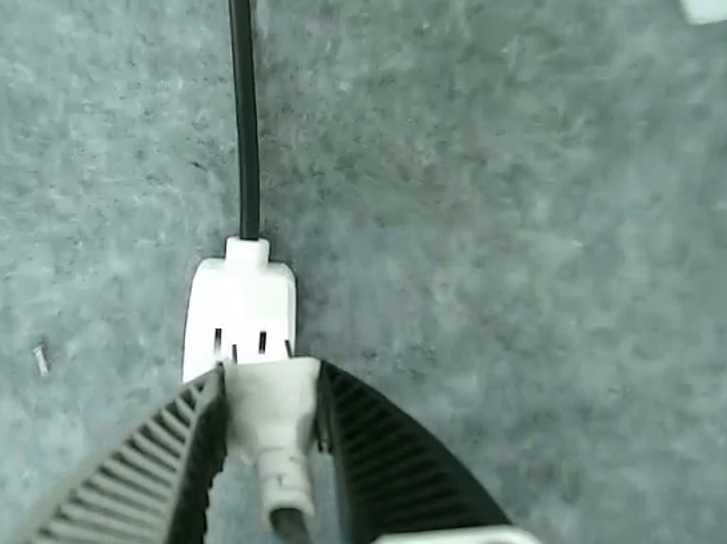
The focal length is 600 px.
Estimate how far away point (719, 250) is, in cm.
18.5
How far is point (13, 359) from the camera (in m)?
0.18
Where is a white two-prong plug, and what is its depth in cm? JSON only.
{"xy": [270, 415], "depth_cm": 12.3}
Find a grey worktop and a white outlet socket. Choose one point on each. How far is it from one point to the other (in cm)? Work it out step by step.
Grey worktop: pixel (514, 222), depth ≈ 17.9 cm
White outlet socket: pixel (242, 295), depth ≈ 16.1 cm
Gap across the image ≈ 8.2 cm
Depth gap = 17.9 − 16.1 = 1.8 cm
Total distance = √(gap across the image² + depth gap²) = √(8.2² + 1.8²) = 8.4 cm
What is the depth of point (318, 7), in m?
0.16
